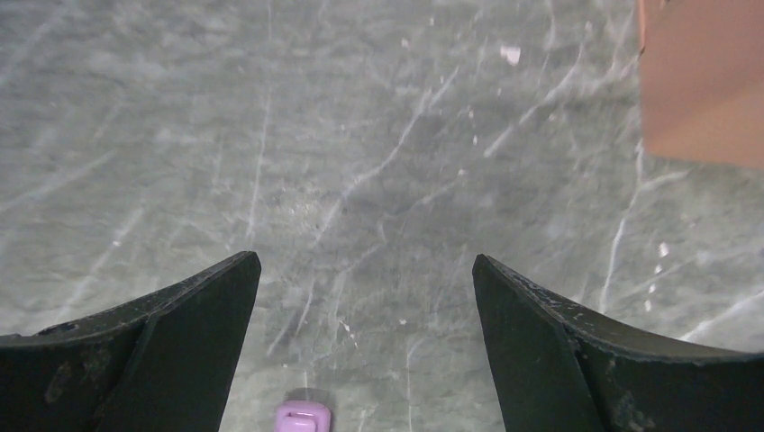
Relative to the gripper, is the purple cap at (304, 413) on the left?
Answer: yes
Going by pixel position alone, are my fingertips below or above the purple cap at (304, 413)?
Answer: above
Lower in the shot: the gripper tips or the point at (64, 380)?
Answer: the point at (64, 380)
